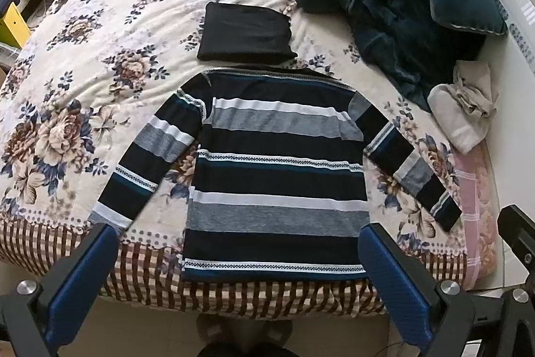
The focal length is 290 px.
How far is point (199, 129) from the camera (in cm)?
78.4
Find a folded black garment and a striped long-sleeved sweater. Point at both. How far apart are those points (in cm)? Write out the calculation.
Folded black garment: pixel (245, 39), depth ≈ 91.9 cm
Striped long-sleeved sweater: pixel (275, 173), depth ≈ 73.1 cm
Gap across the image ≈ 41.8 cm
Depth gap = 91.9 - 73.1 = 18.8 cm
Straight-line distance = √(gap across the image² + depth gap²) = √(41.8² + 18.8²) = 45.8 cm
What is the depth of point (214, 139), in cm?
76.4
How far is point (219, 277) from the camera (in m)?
0.608
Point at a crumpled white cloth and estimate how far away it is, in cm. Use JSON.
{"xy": [466, 106], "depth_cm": 79.0}
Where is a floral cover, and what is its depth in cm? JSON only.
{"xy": [68, 120], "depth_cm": 79.0}
